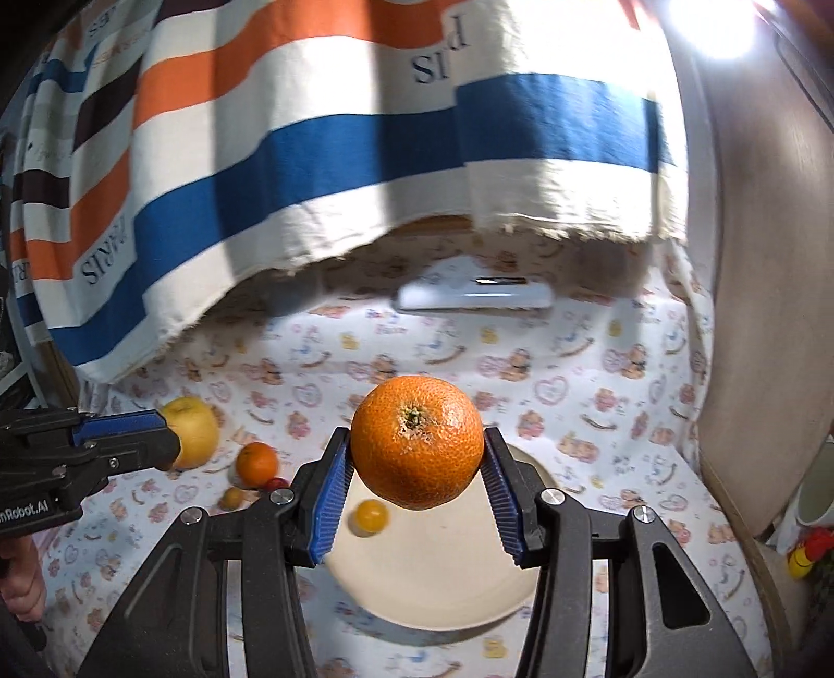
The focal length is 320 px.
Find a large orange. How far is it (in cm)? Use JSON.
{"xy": [415, 432], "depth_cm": 9.9}
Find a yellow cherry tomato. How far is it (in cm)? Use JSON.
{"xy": [371, 514], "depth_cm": 22.7}
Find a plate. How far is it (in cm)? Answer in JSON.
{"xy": [438, 570], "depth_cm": 19.7}
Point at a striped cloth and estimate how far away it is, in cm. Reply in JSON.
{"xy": [198, 144], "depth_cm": 18.7}
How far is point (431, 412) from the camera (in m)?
0.104
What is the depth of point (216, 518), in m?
0.068
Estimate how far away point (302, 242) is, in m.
0.216
